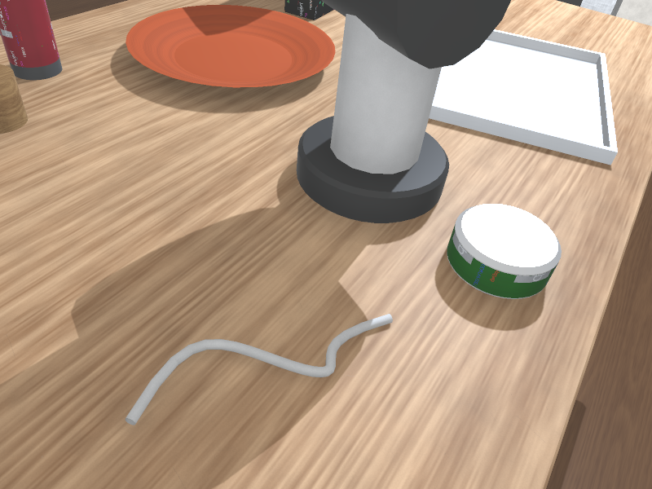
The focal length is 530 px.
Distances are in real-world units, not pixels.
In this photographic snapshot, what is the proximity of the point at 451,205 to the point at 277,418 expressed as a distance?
27.3 centimetres

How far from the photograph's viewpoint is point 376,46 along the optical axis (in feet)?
1.291

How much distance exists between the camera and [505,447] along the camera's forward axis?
321 mm

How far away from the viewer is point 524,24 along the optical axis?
91.1 cm

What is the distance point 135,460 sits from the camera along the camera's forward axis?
0.963 ft

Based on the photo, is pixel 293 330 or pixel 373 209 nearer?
pixel 293 330

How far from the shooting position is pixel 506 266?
1.288ft

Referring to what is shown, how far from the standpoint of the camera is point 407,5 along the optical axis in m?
0.338

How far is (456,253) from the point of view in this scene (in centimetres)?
42.0

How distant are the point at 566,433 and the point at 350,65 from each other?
117.7 centimetres

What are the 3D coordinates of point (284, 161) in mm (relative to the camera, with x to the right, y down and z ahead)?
(-42, -83, 527)

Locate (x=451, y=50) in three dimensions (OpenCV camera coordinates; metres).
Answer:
(0.091, -0.142, 0.384)

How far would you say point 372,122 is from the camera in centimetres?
43.4

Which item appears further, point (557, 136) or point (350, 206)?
point (557, 136)

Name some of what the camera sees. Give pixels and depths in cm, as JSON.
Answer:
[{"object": "tray", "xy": [531, 95], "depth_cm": 69.2}, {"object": "can", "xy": [503, 251], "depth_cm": 40.3}, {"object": "plate", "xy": [230, 46], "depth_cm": 71.4}]

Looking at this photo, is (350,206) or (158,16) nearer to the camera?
(350,206)

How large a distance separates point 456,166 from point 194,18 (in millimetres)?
445

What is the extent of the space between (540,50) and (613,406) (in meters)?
0.966
